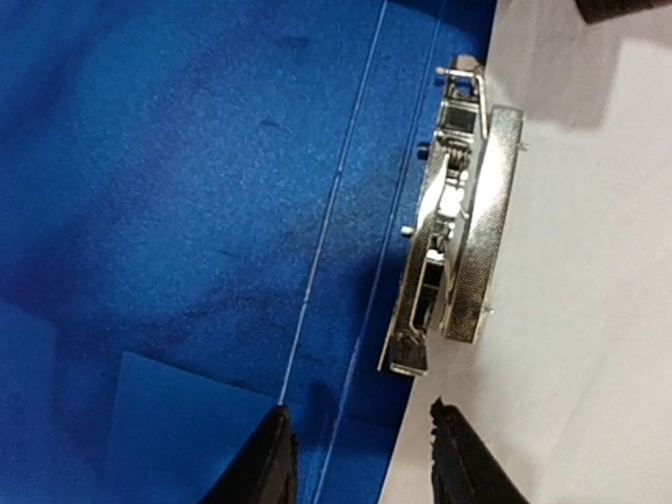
Prompt: so is the metal clip @ [455, 235] left of the tool tip or what
Return a boolean.
Response: False

Prompt: Along the tool's up/down axis, how far is the metal clip @ [455, 235] from the gripper's pointing line?
Response: Up 0.8 inches

Prompt: How far forward, along the gripper's axis, is the metal clip @ [455, 235] from the tips of the jaws?
Response: 1.9 inches

